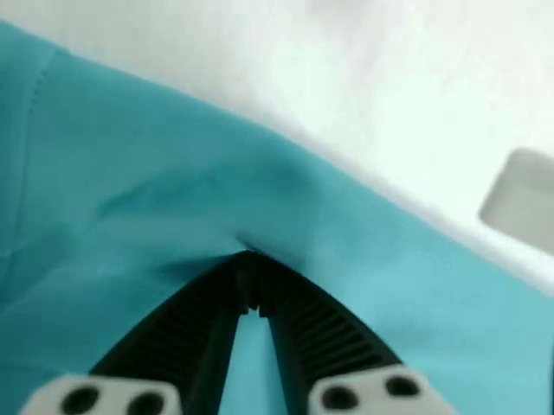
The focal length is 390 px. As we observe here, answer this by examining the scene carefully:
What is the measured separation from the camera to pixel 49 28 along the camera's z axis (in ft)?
0.42

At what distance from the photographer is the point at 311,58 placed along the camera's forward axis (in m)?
0.13

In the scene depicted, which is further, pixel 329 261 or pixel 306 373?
pixel 329 261

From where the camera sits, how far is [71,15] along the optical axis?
0.13 meters

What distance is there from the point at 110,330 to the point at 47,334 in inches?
0.84

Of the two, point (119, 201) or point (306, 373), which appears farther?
point (119, 201)

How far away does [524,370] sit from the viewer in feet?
0.50

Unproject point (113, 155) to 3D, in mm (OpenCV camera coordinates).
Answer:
(-52, -17, 125)

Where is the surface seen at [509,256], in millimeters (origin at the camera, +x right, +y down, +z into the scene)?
(91, 19, 153)

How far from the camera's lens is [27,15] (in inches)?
4.95

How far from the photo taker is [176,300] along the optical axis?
10.5cm

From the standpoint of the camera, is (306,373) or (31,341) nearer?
(306,373)

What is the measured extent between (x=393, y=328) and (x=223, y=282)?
70 millimetres

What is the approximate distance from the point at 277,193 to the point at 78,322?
0.08 m

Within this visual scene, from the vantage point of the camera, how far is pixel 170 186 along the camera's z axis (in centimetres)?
12.9

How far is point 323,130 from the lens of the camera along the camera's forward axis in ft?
0.46

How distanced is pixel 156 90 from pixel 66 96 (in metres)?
0.03
